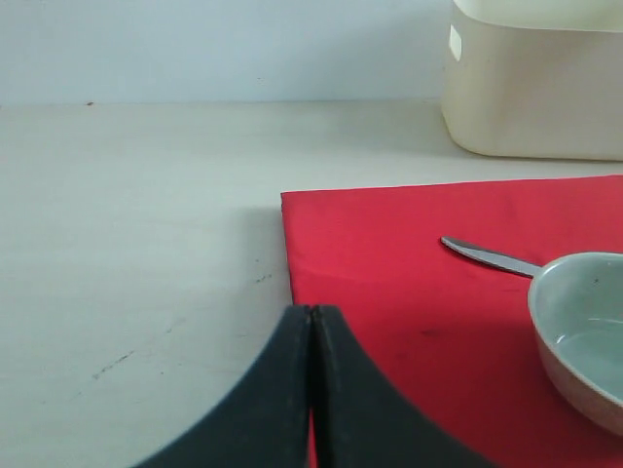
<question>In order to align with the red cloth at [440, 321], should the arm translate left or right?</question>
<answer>right</answer>
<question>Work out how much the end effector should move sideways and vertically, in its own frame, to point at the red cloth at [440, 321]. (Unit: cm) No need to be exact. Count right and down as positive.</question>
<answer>(9, 11)</answer>
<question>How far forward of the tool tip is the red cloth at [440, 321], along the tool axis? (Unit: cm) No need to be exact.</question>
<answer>18</answer>
